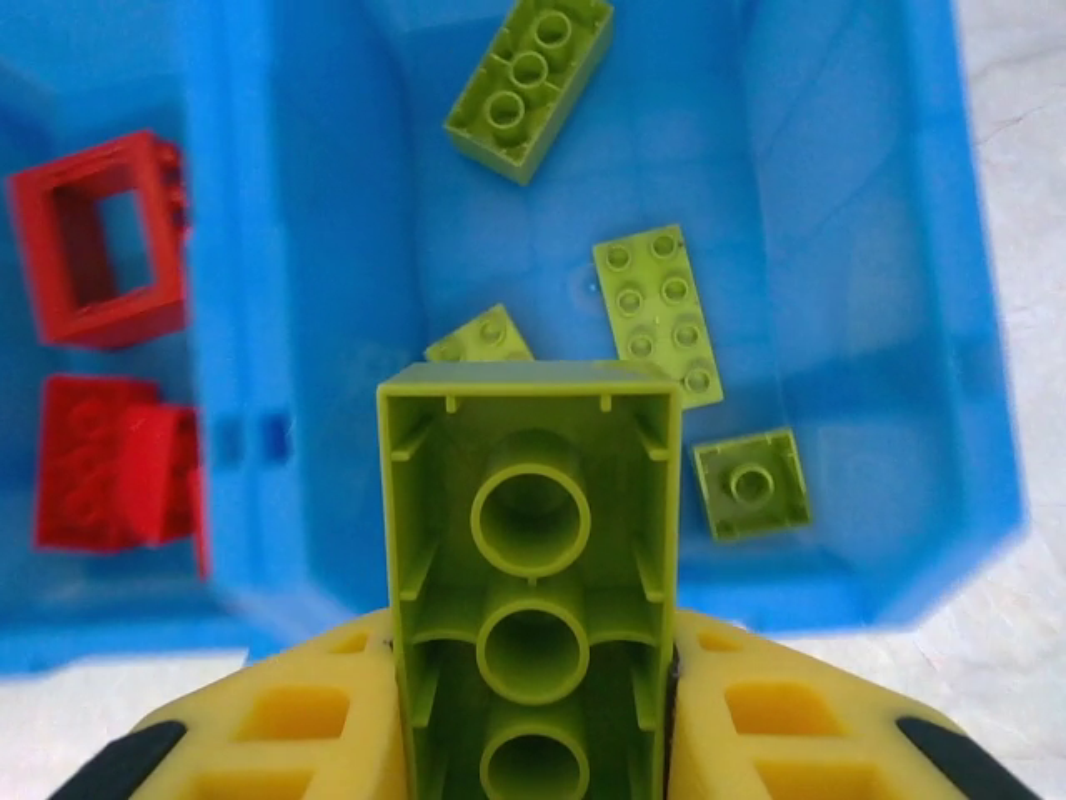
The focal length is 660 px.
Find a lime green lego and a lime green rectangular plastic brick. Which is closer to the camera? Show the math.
Lime green lego: at (527, 582), depth ≈ 8.0 cm
Lime green rectangular plastic brick: at (645, 270), depth ≈ 22.7 cm
Depths: 8.0 < 22.7
Answer: lime green lego
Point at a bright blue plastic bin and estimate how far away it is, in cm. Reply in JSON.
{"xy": [790, 129], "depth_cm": 19.1}
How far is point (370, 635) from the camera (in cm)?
8.2
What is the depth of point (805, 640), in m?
0.230
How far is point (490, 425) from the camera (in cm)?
8.3
